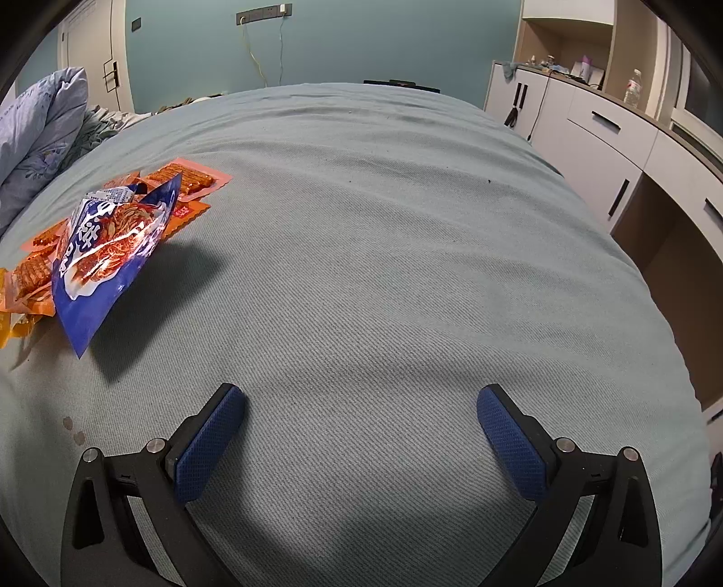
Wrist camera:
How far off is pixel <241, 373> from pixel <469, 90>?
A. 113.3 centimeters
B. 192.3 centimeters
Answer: B
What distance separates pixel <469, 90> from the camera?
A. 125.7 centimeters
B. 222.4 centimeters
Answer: A
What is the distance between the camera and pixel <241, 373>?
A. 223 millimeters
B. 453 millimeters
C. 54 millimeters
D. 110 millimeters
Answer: D
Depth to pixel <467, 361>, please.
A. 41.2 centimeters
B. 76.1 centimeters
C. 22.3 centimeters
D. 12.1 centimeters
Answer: D
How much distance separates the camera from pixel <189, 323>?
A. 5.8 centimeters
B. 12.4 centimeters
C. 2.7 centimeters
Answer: B
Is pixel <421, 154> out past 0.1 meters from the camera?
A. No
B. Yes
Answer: B
